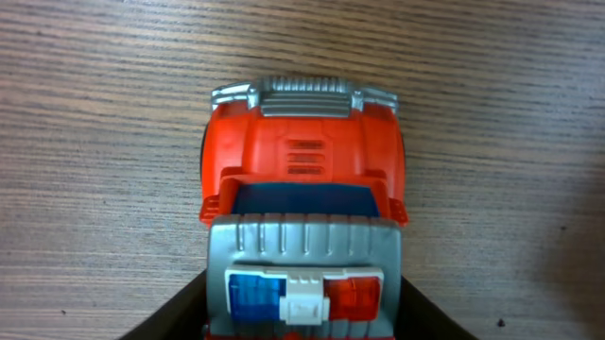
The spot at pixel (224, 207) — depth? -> The camera is 7.6 cm from the spot at pixel (224, 207).
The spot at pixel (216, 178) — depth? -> The camera is 8.3 cm from the spot at pixel (216, 178).
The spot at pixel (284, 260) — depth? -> The camera is 6.9 cm from the spot at pixel (284, 260).
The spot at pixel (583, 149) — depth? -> The camera is 12.1 cm from the spot at pixel (583, 149).
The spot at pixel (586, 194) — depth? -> The camera is 12.9 cm from the spot at pixel (586, 194).
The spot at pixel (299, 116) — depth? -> The camera is 8.0 cm from the spot at pixel (299, 116).
